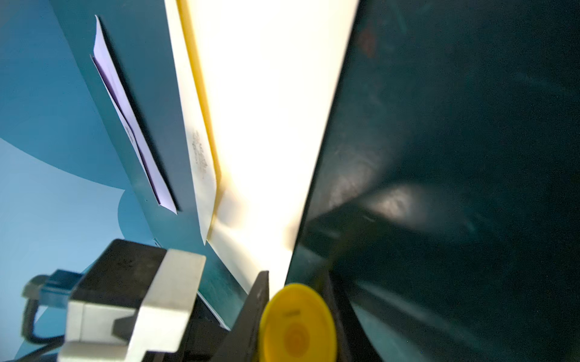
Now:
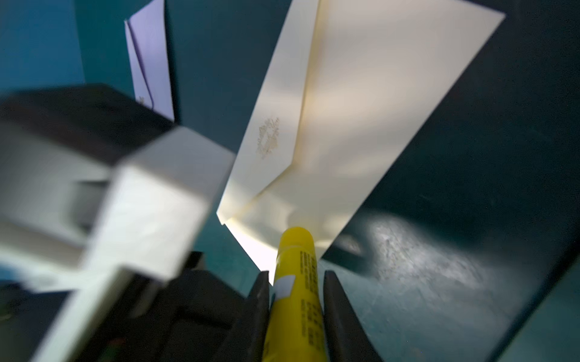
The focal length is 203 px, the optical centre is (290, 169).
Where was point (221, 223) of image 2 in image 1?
[204, 242]
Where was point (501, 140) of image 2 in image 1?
[467, 105]
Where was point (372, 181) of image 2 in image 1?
[302, 195]
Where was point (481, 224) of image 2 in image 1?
[460, 260]
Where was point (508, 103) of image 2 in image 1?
[466, 24]
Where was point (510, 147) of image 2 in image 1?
[488, 115]
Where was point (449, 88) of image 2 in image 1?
[355, 28]
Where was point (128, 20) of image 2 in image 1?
[95, 53]
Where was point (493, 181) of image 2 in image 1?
[467, 186]
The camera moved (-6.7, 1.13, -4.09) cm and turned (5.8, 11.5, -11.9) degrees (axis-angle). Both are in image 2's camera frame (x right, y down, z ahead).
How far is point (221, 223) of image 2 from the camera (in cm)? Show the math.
In image 1: (204, 242)
Lens distortion: small
Without the rotation = (204, 242) rotated by (-5.8, -11.5, 11.9) degrees = (127, 250)
Parallax in x = 127 - 221 = -94 px
Pixels from centre = 127 - 290 = -163 px
Depth = (focal length × move right - pixels from centre × move ahead) / parallax = (203 × (-6.7) - (-163) × (-4.09)) / (-94) = (-1360.1 - 666.67) / (-94) = -2026.77 / (-94) = 21.6 cm
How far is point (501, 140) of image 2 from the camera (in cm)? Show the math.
In image 1: (467, 105)
Lens distortion: small
Without the rotation = (467, 105) rotated by (-5.8, -11.5, 11.9) degrees = (409, 162)
Parallax in x = 409 - 501 = -92 px
Pixels from centre = 409 - 290 = 119 px
Depth = (focal length × move right - pixels from centre × move ahead) / parallax = (203 × (-6.7) - 119 × (-4.09)) / (-92) = (-1360.1 - (-486.71)) / (-92) = -873.39 / (-92) = 9.5 cm
